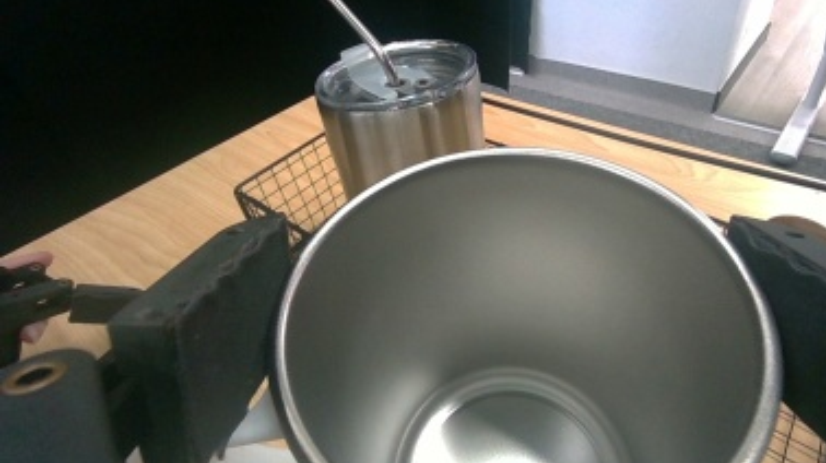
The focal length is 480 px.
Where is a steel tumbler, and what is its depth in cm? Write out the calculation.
Location: (398, 110)
Endpoints: (324, 126), (479, 72)
Size in the image = √((479 - 324)² + (126 - 72)²) = 164 px
Physical size ≈ 8.3 cm
Distance from the camera = focal length × physical size / size in the image = 480 × 8.3 / 164 = 24.3 cm
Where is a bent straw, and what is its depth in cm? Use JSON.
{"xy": [355, 20], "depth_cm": 24.4}
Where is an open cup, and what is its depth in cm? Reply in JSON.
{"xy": [525, 317], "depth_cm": 11.5}
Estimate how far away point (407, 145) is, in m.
0.230
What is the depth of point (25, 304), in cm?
26.7
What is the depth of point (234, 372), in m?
0.071
